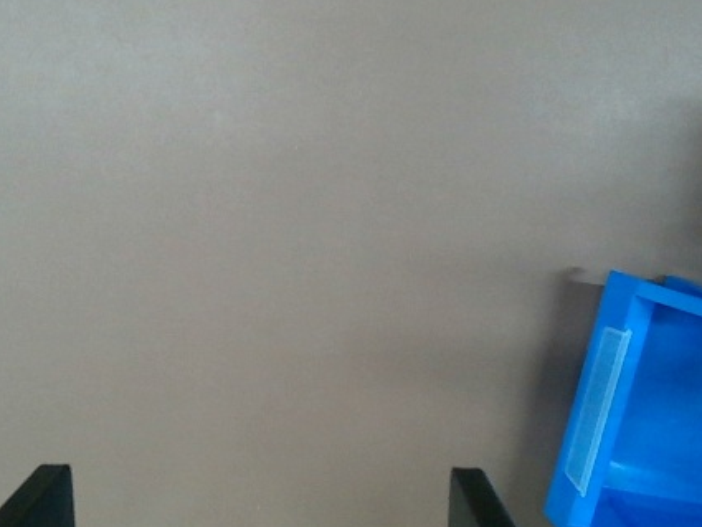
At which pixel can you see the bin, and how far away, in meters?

(595, 410), 0.58 m

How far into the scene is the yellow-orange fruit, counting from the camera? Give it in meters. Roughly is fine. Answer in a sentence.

I don't see a yellow-orange fruit.

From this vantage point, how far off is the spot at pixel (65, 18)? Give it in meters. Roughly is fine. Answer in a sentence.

The camera's distance to the spot at pixel (65, 18) comes out to 0.57 m.

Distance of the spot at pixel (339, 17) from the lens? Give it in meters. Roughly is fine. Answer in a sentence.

Measured from the camera, the spot at pixel (339, 17) is 0.57 m away.

